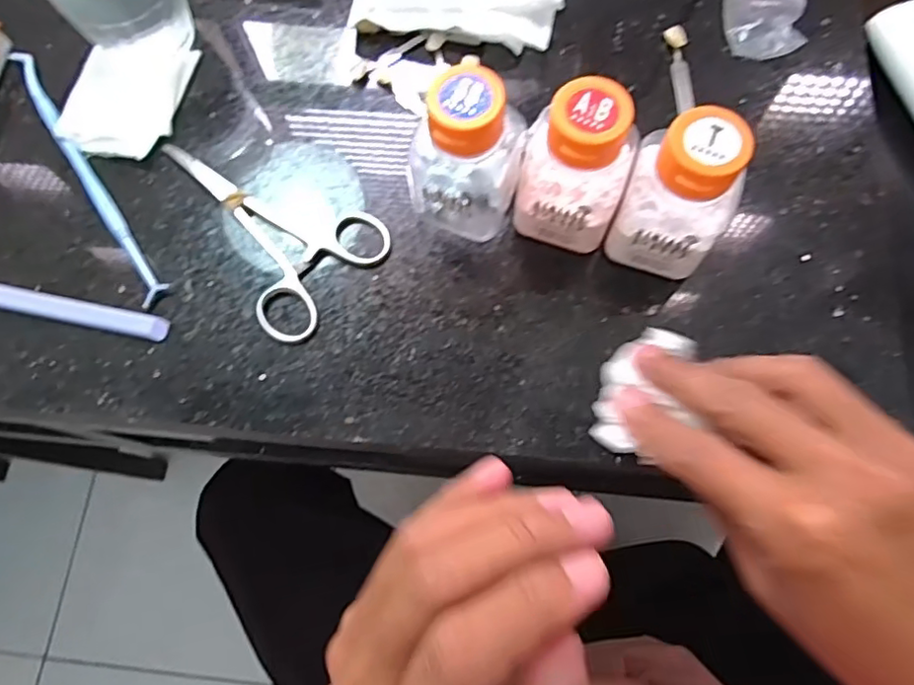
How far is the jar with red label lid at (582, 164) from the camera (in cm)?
24.9
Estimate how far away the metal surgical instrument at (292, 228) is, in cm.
28.4
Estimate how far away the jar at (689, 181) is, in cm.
24.4
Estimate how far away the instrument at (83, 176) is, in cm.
29.2
